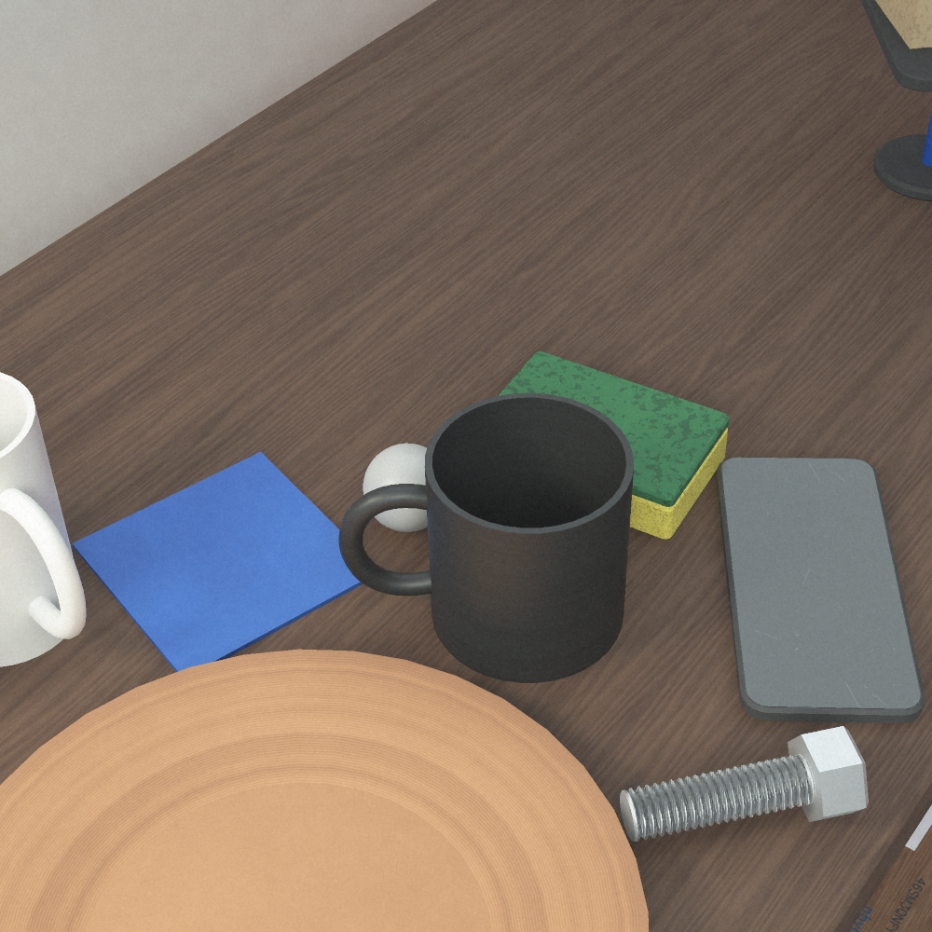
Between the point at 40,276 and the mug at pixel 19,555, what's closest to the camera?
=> The mug at pixel 19,555 is closer.
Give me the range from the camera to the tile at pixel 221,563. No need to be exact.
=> About 74 centimetres.
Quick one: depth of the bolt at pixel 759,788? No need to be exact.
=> That's 62 centimetres.
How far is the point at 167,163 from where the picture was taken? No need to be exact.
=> The depth is 117 centimetres.
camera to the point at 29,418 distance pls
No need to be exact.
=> The camera is 65 centimetres from the point at 29,418.
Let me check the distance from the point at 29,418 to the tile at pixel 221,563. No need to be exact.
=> My estimate is 12 centimetres.
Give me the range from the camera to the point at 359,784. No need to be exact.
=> I'd say 64 centimetres.
